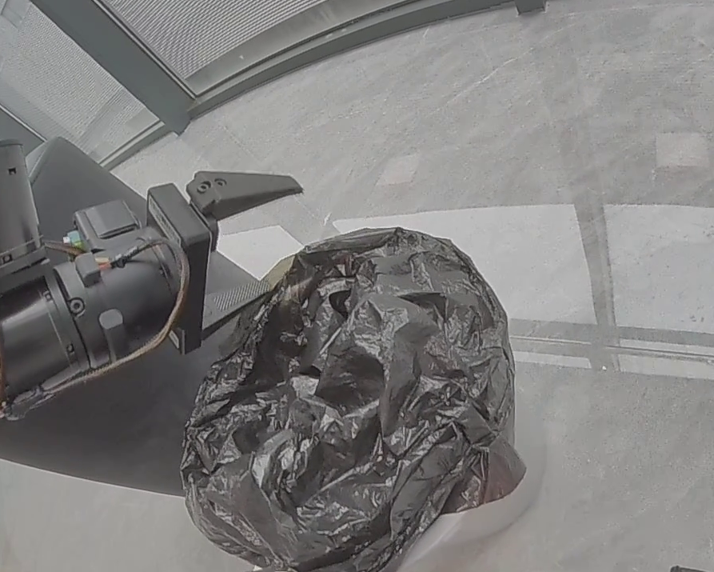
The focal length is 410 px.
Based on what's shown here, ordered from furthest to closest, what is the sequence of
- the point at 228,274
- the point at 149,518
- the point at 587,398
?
the point at 149,518, the point at 228,274, the point at 587,398

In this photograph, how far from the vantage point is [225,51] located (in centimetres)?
151.4

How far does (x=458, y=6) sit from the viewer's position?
3.271 ft

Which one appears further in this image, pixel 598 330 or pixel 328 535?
pixel 598 330

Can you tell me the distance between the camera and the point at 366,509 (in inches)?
6.82

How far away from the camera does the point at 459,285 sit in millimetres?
240

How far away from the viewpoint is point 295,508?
0.183m

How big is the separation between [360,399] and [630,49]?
818 millimetres

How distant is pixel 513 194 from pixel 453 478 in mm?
500

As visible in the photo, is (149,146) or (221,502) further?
(149,146)

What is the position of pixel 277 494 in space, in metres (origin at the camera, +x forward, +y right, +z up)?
(0.186, -0.042, -0.098)

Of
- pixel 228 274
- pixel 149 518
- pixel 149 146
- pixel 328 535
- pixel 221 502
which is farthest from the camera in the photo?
pixel 149 146

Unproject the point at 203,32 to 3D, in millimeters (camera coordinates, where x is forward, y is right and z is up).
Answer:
(1456, -594, 932)

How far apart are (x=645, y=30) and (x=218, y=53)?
4.720 ft

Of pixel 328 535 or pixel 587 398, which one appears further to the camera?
pixel 587 398

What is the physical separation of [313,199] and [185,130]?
1223 millimetres

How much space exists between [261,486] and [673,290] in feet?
1.510

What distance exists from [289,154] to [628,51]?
78.6cm

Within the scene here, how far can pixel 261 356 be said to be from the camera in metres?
0.319

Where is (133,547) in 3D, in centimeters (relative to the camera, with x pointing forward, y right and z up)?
(72.1, -49.0, -49.8)

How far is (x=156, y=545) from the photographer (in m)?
0.682

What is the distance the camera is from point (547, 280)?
0.485 meters

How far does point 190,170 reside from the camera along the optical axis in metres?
1.453
